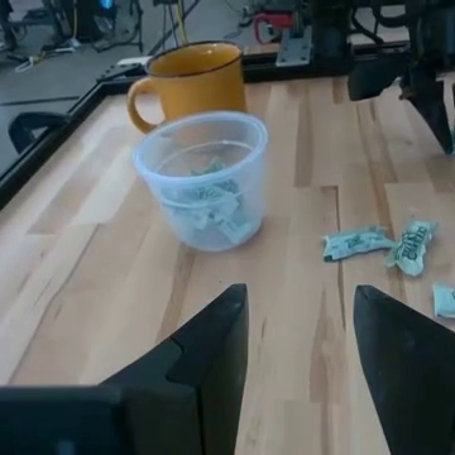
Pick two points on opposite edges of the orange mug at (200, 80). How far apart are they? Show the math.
Actual span ≈ 13.4 cm
Opposite edges: (128, 96), (242, 72)
Span in pixels = √((242 - 128)² + (96 - 72)²) = 116 px
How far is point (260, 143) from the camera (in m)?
0.308
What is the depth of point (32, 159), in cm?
49.5
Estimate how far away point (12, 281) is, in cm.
35.0
